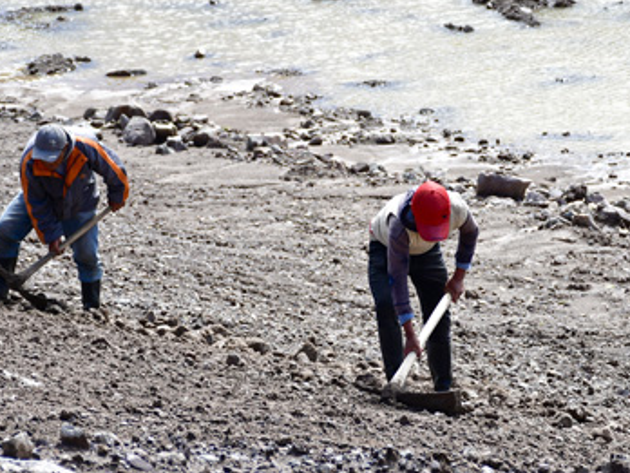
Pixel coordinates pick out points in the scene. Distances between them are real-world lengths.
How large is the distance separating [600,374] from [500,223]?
598 centimetres

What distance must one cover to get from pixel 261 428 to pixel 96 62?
88.9 feet

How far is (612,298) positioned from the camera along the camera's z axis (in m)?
19.2

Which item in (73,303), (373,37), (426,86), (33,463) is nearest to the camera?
(33,463)

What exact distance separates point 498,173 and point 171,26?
64.1 ft

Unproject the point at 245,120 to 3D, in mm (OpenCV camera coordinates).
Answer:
(-843, -1403, 30454)

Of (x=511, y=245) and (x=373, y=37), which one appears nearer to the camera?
(x=511, y=245)

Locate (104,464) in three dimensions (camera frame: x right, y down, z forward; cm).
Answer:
(-87, 94, 1035)

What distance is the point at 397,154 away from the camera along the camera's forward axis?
27.3 meters

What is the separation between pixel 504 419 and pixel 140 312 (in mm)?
4355

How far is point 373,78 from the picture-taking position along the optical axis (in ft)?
116

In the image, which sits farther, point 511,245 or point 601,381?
point 511,245

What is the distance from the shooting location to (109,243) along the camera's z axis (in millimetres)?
20610

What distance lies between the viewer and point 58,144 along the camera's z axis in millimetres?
15066

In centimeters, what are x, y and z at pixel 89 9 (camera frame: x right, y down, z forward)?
(-423, -425, 4728)

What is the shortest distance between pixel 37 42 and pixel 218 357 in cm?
2751

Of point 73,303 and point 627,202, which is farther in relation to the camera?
point 627,202

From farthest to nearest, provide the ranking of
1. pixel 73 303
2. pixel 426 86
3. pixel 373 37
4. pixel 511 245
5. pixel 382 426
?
pixel 373 37 > pixel 426 86 > pixel 511 245 > pixel 73 303 > pixel 382 426

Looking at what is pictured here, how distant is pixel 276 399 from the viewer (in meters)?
13.1

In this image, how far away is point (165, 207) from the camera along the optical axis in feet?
76.6

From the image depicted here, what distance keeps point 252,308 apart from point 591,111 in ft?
45.3

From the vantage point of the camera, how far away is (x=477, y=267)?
20.6 metres

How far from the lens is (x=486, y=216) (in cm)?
2278
